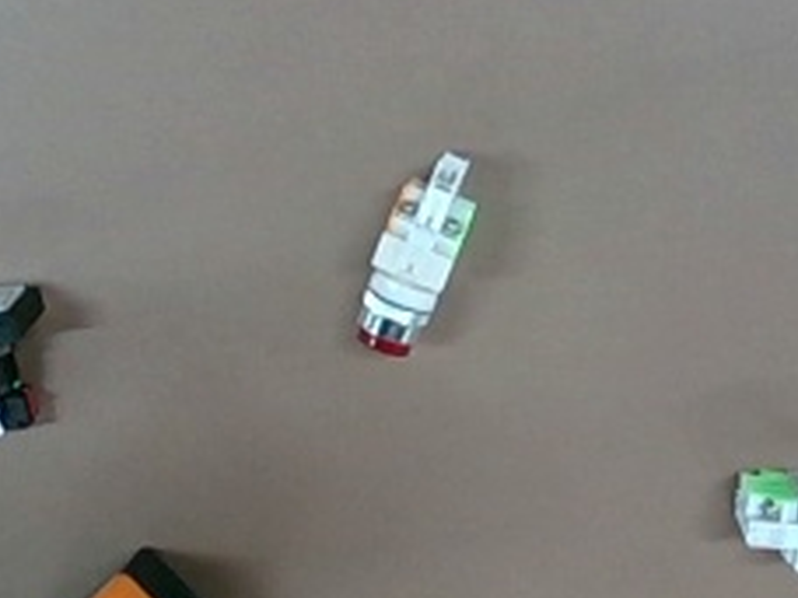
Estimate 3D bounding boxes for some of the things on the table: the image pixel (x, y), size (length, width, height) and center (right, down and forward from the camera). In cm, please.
white pneumatic fitting: [418, 250], [8.2, 3.0, 3.7], [0.8, -1.9, 54.9] cm

